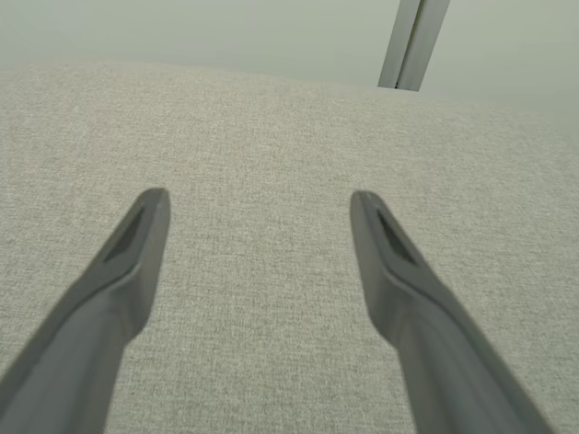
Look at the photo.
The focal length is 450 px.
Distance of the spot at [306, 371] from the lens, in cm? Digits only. 20.7
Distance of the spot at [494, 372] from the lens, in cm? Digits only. 6.9
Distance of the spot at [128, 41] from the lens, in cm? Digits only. 72.5
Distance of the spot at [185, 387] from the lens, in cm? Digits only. 19.2
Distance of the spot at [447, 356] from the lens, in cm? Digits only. 7.2
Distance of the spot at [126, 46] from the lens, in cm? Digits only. 73.1
